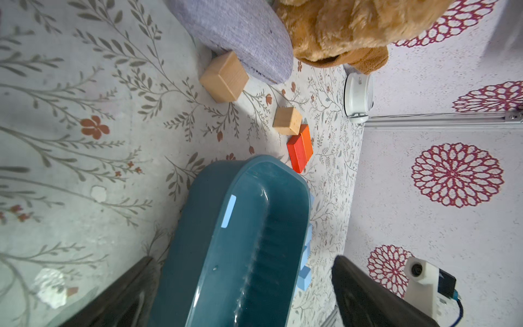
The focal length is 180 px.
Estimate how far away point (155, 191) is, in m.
0.15
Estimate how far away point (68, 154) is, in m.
0.11
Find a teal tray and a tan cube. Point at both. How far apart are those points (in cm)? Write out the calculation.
Teal tray: at (229, 274), depth ≈ 21.8 cm
Tan cube: at (224, 78), depth ≈ 16.2 cm
Offset in the image plane ≈ 19.4 cm
Depth offset = 21.8 - 16.2 = 5.6 cm
Distance = sqrt(offset in the image plane^2 + depth offset^2) = sqrt(19.4^2 + 5.6^2) = 20.2 cm
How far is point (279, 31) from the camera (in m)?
0.19
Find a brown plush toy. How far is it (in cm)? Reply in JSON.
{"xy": [340, 32], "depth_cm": 17.7}
